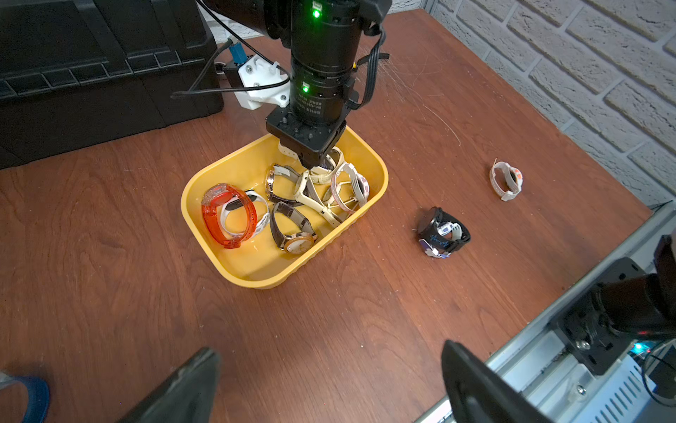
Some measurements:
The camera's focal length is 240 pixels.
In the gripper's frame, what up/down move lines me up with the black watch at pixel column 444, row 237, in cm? down by 8.5 cm
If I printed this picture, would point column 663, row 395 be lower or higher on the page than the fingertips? lower
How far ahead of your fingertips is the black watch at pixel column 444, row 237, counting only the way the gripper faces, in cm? 21.5 cm
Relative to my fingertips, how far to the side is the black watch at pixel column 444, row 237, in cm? right by 15.2 cm
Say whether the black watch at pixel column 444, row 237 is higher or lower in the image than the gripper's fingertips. higher
